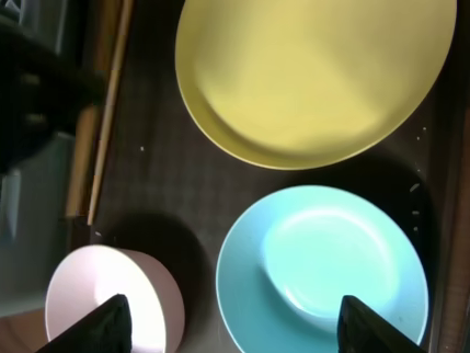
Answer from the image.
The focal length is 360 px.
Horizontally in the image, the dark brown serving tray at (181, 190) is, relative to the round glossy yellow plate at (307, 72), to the left.
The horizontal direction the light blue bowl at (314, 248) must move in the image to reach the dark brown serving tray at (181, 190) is left.
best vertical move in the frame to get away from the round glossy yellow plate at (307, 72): down
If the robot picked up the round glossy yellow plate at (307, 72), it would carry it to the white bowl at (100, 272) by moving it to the left in the frame.
